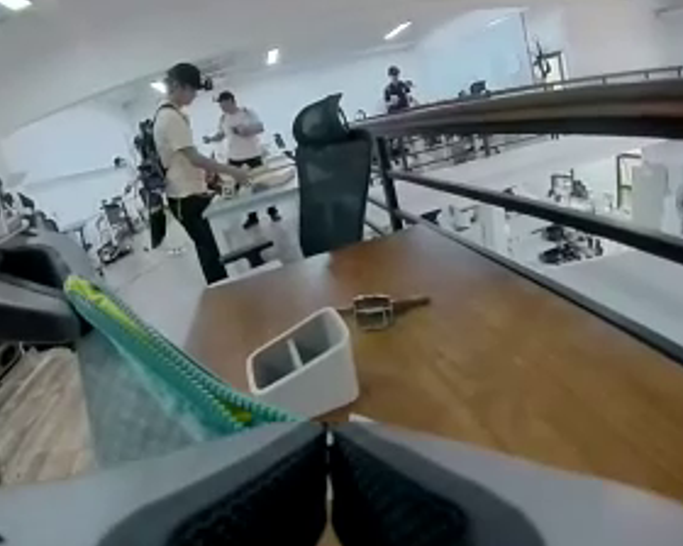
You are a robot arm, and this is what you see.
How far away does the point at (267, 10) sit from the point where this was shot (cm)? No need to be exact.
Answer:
339 centimeters
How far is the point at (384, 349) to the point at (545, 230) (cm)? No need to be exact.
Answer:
597 centimeters
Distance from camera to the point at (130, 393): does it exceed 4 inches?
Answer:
Yes
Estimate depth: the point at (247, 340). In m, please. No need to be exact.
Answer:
0.63 meters
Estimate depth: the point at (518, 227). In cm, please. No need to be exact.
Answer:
527 centimeters
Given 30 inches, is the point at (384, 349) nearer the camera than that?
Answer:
Yes
